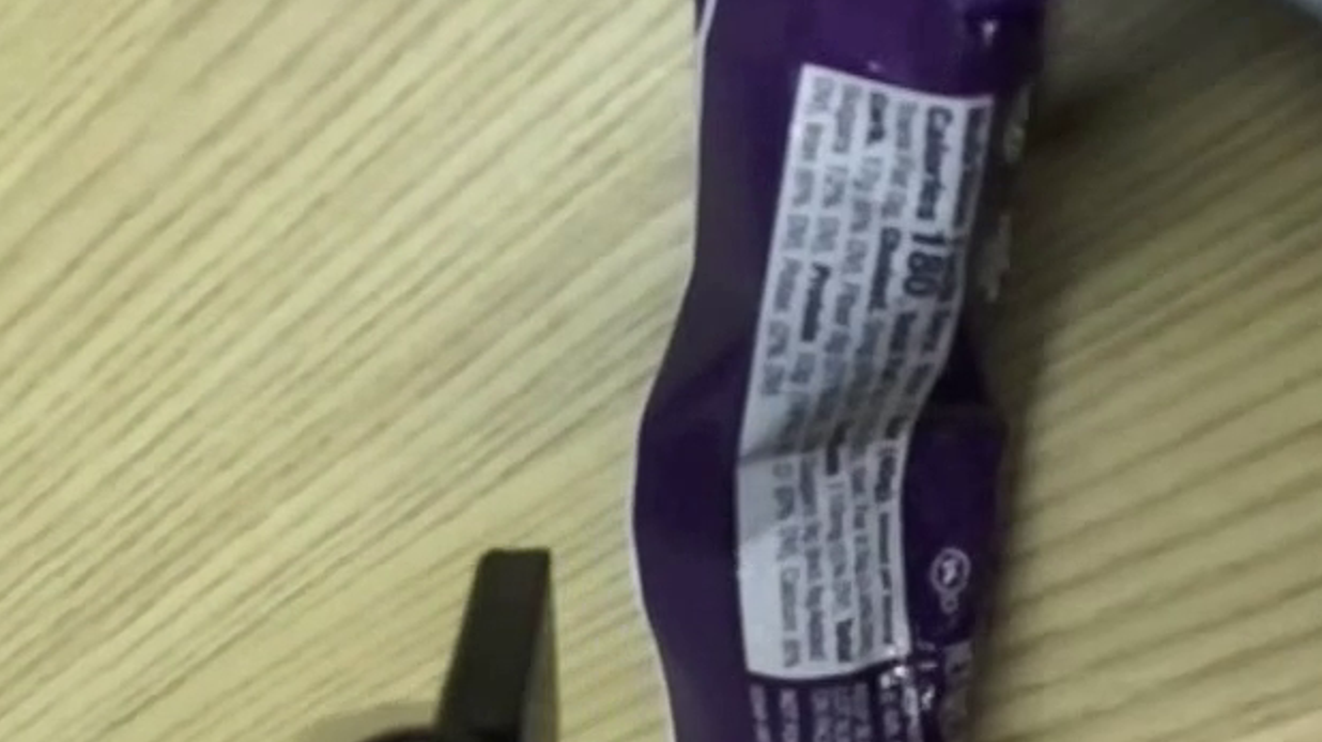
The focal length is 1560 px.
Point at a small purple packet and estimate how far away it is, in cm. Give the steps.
Position in the image: (813, 501)
Edge pixels: (665, 357), (993, 404)
Size in the image = √((993 − 665)² + (404 − 357)²) = 331 px
Physical size ≈ 3.8 cm
Depth = focal length × physical size / size in the image = 1560 × 3.8 / 331 = 17.9 cm
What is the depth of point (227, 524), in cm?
23.8
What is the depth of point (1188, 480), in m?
0.189
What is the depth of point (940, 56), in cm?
14.9
